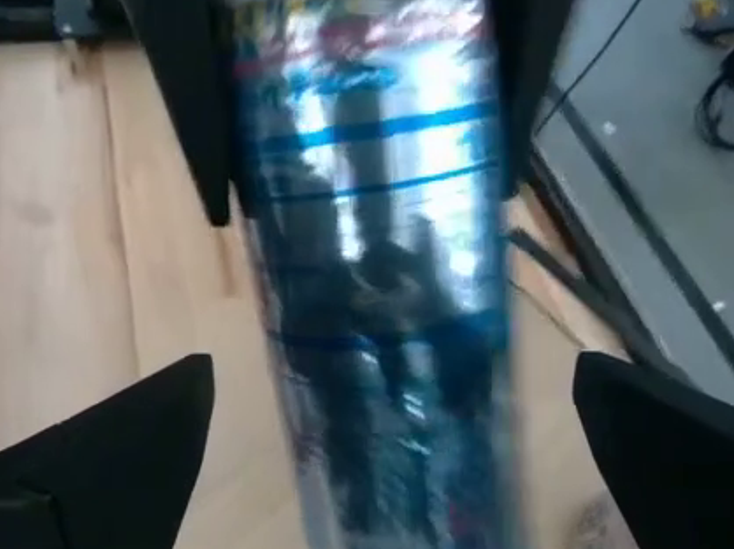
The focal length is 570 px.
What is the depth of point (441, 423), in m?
0.105
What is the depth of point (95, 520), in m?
0.067
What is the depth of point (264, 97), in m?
0.089
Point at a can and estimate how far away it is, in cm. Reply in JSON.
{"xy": [378, 290], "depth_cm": 9.7}
